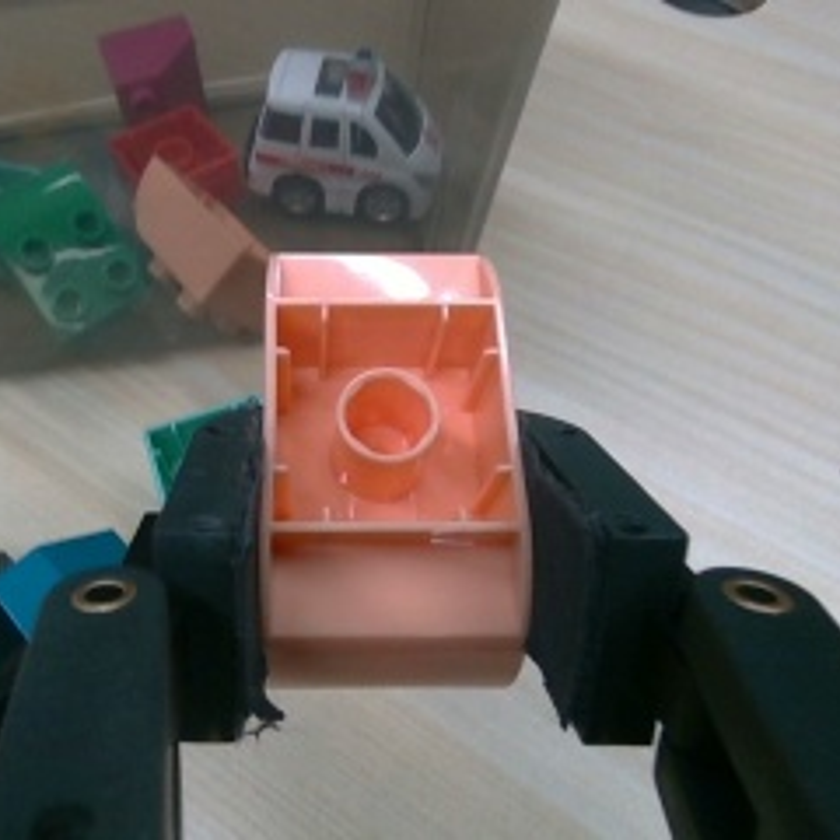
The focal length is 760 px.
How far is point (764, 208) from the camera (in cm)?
25.6
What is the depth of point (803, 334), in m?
0.229
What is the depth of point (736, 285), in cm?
23.9
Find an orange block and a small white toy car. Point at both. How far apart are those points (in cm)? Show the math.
Orange block: at (393, 488), depth ≈ 9.8 cm
Small white toy car: at (348, 138), depth ≈ 16.9 cm
Offset in the image plane ≈ 7.1 cm
Depth offset = 16.9 − 9.8 = 7.1 cm
Total distance = √(offset in the image plane² + depth offset²) = √(7.1² + 7.1²) = 10.0 cm
